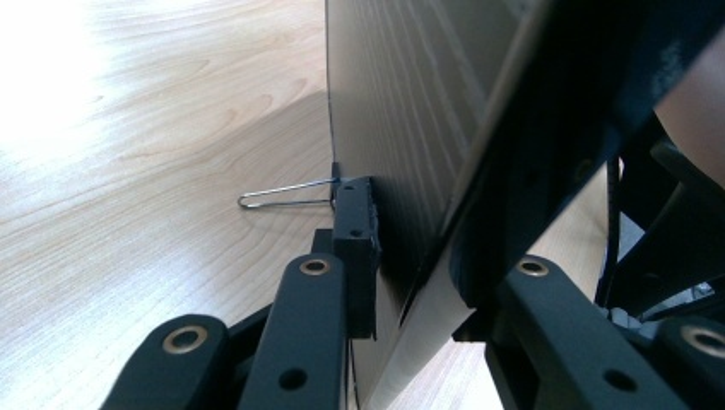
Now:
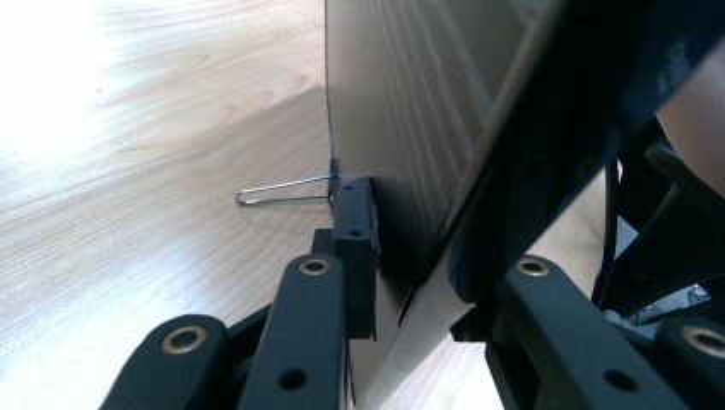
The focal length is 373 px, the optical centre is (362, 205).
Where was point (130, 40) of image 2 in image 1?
[130, 47]
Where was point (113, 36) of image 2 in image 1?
[113, 44]
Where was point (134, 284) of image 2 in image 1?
[138, 291]
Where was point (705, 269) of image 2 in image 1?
[713, 267]
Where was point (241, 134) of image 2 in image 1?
[242, 138]
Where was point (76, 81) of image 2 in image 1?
[76, 89]
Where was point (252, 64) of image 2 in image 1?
[251, 68]
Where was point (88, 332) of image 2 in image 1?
[93, 340]
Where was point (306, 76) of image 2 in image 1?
[306, 79]
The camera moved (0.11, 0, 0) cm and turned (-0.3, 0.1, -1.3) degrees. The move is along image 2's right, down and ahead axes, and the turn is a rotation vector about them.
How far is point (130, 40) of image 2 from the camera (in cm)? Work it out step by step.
Same point in image 1: (130, 47)
Lens distortion: small
Without the rotation = (130, 47) rotated by (0.3, -0.1, 1.3) degrees = (132, 39)
Parallax in x = 132 − 130 = 2 px, too small to triangulate
Depth by eye ≈ 31.4 cm
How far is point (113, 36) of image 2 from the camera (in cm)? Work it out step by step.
Same point in image 1: (113, 44)
Lens distortion: small
Without the rotation = (113, 44) rotated by (0.3, -0.1, 1.3) degrees = (115, 36)
Parallax in x = 115 − 113 = 2 px, too small to triangulate
Depth by eye ≈ 30.7 cm
